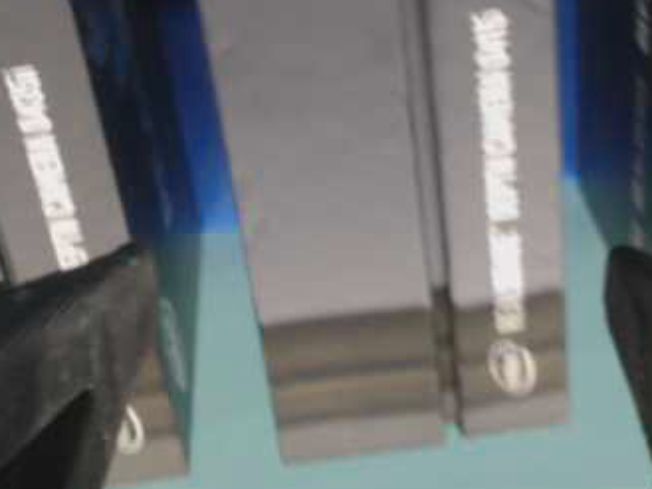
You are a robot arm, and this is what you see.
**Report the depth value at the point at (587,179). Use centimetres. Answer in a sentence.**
The camera sees the point at (587,179) at a depth of 29.9 centimetres.

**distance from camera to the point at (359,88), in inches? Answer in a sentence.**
The distance from the camera to the point at (359,88) is 7.9 inches.

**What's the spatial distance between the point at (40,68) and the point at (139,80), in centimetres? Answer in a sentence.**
The real-world distance between the point at (40,68) and the point at (139,80) is approximately 5.4 centimetres.

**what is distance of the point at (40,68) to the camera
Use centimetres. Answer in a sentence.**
Measured from the camera, the point at (40,68) is 19.7 centimetres away.

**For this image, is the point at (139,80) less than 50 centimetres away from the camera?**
Yes.

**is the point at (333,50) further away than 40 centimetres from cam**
No.

